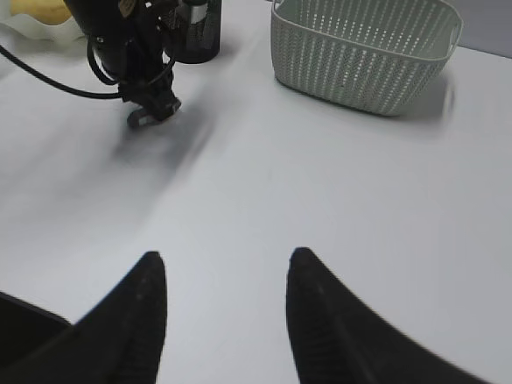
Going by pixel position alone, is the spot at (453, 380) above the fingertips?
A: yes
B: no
B
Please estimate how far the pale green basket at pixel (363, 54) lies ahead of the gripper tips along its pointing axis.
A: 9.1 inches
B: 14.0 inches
B
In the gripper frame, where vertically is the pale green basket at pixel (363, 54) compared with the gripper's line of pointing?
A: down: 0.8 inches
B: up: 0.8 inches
B
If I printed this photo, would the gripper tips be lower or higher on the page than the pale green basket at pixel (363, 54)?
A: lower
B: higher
A
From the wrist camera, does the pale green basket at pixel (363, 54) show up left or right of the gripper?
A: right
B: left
A
